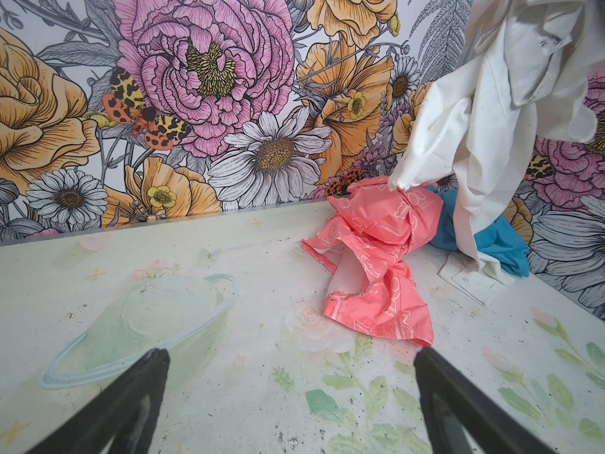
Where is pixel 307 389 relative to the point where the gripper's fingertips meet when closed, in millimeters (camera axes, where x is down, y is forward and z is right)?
(158, 260, 11)

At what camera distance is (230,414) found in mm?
320

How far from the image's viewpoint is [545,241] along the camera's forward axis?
676 millimetres

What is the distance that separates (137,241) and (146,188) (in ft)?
0.375

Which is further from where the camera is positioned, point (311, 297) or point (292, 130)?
point (292, 130)

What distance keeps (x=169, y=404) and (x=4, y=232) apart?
1.634ft

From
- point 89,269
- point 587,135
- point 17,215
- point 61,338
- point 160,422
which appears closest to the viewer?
point 160,422

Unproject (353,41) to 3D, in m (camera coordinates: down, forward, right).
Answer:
(-0.405, 0.588, 0.118)

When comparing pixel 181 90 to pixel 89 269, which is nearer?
pixel 89 269

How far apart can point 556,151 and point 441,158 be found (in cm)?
47.3

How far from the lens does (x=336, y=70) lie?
60.5 centimetres

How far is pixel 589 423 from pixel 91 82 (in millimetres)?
915

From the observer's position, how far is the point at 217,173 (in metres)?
0.610

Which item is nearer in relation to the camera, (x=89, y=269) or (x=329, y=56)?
(x=89, y=269)

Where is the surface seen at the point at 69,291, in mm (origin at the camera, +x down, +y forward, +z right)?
(99, 408, -384)

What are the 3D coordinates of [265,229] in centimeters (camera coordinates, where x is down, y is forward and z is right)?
(0.3, 61.4, -9.2)

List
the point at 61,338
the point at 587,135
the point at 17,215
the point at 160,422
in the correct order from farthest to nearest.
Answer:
the point at 17,215, the point at 587,135, the point at 61,338, the point at 160,422

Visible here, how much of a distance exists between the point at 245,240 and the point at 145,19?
41.4cm

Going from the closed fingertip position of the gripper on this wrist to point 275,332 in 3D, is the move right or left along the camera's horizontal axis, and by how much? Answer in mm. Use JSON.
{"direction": "left", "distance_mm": 39}

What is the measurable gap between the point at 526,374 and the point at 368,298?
0.265m

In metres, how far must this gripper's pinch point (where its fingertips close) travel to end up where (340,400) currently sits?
0.313

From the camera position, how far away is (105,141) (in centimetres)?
47.7

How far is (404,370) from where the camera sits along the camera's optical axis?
1.307 ft

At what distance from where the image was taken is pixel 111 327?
37.5cm

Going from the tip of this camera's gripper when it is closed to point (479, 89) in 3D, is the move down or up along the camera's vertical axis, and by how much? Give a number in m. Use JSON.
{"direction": "up", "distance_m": 0.220}

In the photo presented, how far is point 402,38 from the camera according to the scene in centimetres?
63.8

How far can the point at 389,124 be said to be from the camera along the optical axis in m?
0.769
